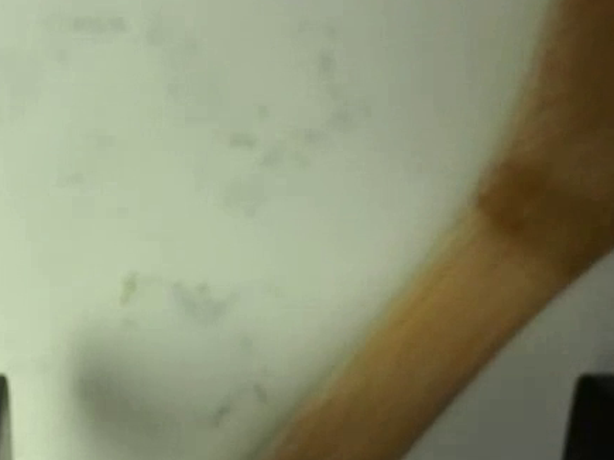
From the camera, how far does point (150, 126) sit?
0.536ft

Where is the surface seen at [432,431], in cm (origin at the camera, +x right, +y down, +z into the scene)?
(2.2, 3.7, 19.5)

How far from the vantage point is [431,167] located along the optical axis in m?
0.17

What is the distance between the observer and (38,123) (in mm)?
162

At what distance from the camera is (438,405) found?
7.56 inches

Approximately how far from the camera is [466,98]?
0.17 m

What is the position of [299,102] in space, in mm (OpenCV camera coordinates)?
(-2, -19, 163)

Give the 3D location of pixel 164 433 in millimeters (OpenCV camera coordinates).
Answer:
(-27, 38, 192)

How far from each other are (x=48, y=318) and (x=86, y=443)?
0.03m

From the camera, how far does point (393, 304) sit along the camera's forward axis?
18.2cm

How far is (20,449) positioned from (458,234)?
0.296ft

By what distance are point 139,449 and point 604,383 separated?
0.08 meters

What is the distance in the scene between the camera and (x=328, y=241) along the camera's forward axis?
0.576ft

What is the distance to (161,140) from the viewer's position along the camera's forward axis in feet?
0.54

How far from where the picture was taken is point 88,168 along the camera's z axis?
0.17m

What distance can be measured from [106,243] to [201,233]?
0.053 ft

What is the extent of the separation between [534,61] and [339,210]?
3.6 cm
